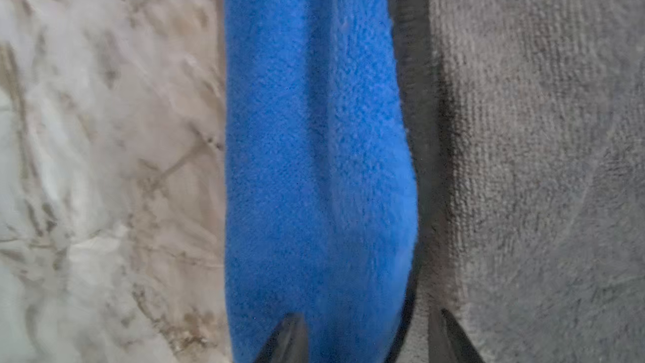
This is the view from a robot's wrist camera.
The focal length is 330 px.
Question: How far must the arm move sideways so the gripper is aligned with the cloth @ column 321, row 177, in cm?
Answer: 1.5 centimetres left

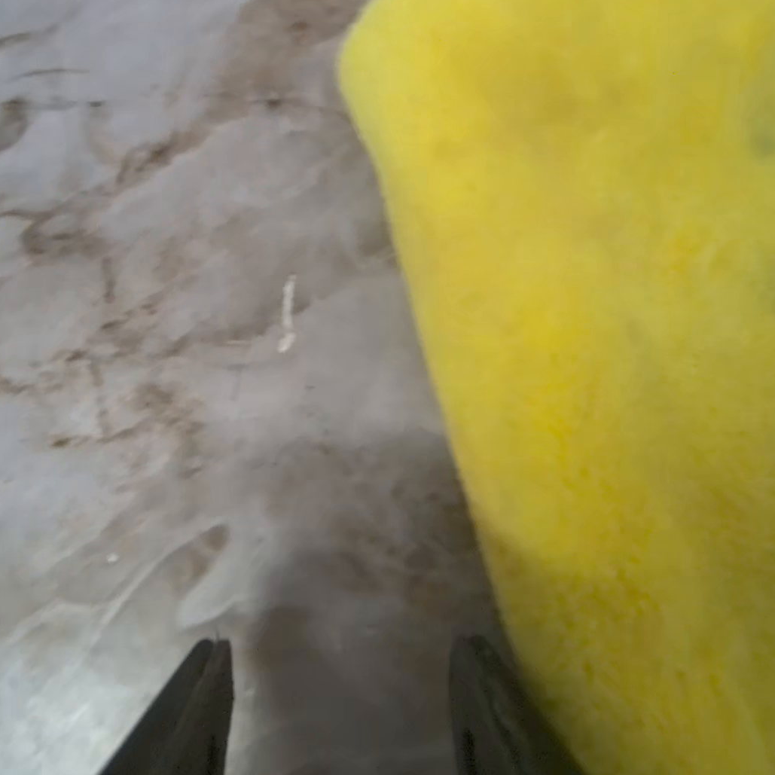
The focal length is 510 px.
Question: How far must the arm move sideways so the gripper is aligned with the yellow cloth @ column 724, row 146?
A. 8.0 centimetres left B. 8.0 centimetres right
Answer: B. 8.0 centimetres right

